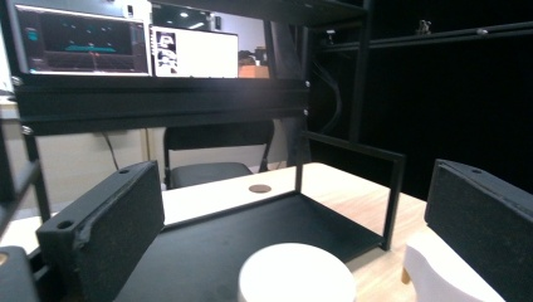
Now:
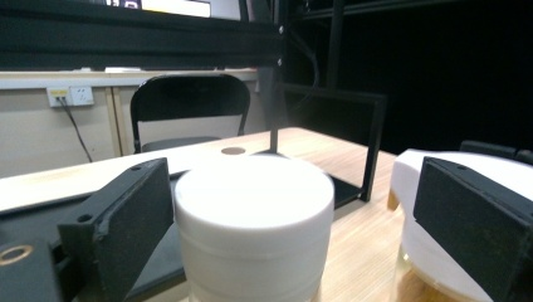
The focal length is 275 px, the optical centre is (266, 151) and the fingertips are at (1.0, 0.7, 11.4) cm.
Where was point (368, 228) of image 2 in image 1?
[388, 279]
